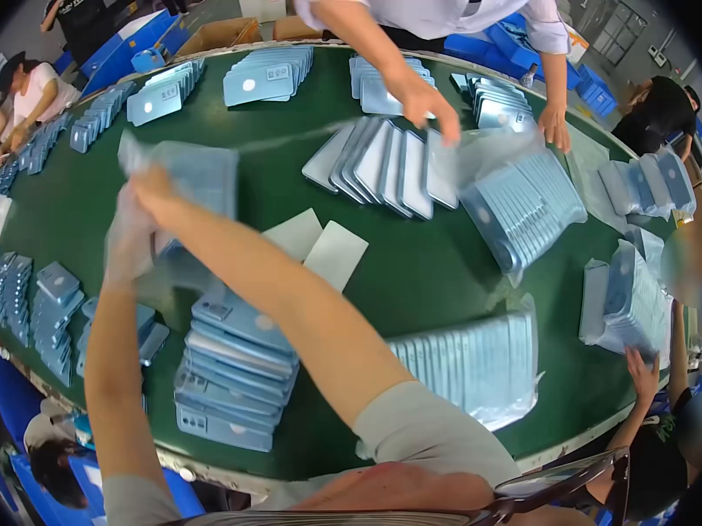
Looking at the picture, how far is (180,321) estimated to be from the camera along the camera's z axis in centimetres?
39.4

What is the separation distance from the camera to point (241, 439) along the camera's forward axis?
32.0 cm

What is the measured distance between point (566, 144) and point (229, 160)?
694mm

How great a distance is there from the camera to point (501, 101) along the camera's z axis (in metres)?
0.485

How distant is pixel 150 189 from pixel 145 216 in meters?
0.040

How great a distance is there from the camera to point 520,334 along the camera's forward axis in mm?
338

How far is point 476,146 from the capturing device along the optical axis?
0.428 metres

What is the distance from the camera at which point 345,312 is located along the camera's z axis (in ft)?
0.784

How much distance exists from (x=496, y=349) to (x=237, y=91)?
70.3 cm

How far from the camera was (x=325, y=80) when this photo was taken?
53.8 centimetres

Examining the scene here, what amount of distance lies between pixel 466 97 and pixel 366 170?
445mm

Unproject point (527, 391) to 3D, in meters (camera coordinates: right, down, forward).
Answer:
(0.268, 0.190, 0.308)

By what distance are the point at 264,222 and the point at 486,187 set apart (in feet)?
1.259

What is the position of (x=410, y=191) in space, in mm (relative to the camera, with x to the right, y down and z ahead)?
(98, -117, 424)

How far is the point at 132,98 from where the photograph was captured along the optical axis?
0.447 m

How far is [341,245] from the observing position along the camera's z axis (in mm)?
403

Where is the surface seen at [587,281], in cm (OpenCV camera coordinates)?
(54.7, 3.9, 44.2)
